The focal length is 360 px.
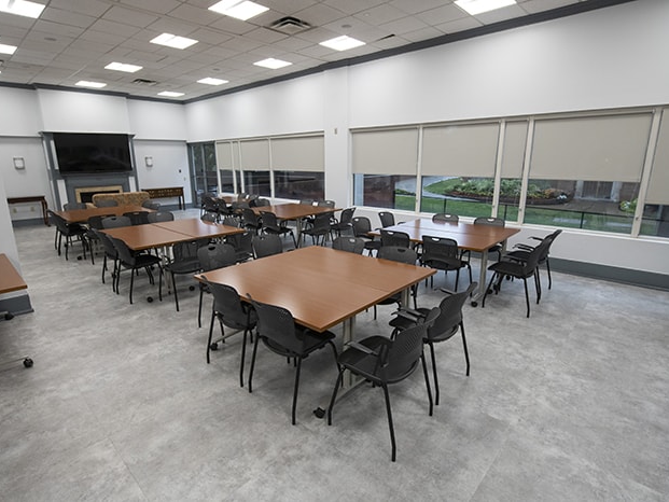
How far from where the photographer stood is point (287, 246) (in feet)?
23.5

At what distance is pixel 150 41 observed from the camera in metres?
5.97

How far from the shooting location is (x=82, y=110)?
9.72 meters

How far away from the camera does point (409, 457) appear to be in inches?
84.0

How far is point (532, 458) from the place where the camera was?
216cm

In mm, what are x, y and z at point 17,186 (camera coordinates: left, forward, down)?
(8529, 9361, -1724)

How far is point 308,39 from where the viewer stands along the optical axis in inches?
239

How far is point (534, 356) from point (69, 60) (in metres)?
9.23

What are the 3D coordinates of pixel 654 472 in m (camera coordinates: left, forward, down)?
(-1.77, 2.10, 1.23)

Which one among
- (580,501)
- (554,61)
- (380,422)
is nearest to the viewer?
(580,501)

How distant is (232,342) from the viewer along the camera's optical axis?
344cm

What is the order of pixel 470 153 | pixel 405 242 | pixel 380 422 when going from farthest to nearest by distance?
pixel 470 153 → pixel 405 242 → pixel 380 422

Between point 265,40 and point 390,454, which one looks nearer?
point 390,454

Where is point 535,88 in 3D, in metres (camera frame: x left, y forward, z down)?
(-2.91, 5.42, -2.36)

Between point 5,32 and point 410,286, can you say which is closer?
point 410,286

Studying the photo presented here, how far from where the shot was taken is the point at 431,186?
6.98m

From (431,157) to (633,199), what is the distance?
117 inches

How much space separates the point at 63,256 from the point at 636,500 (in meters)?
7.99

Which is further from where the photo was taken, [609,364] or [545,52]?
[545,52]

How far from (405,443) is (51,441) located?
86.9 inches

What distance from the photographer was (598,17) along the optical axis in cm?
484

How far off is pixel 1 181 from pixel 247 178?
731 centimetres

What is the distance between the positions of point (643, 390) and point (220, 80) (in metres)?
9.75
